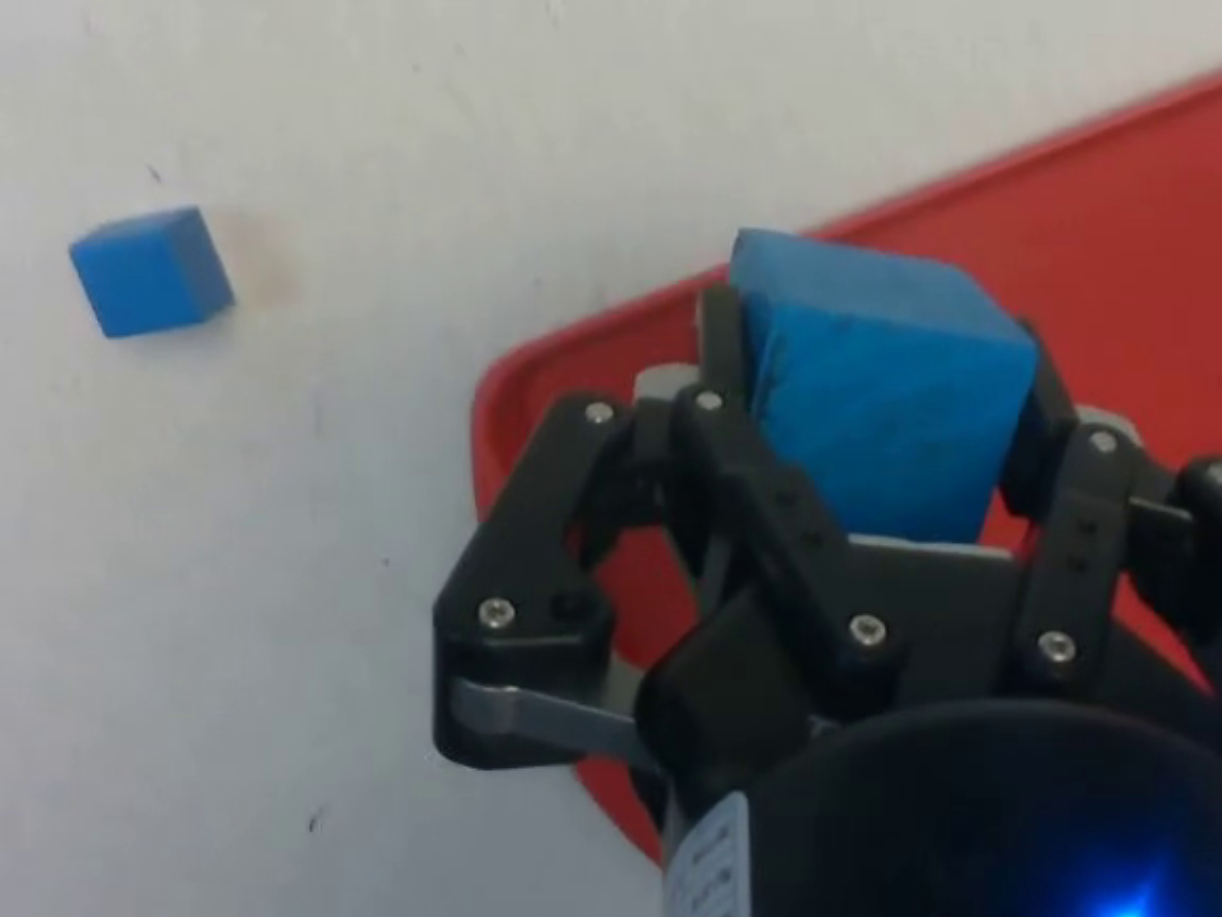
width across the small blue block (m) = 0.04
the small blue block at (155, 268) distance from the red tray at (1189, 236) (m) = 0.30
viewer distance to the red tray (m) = 0.39
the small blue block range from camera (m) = 0.37
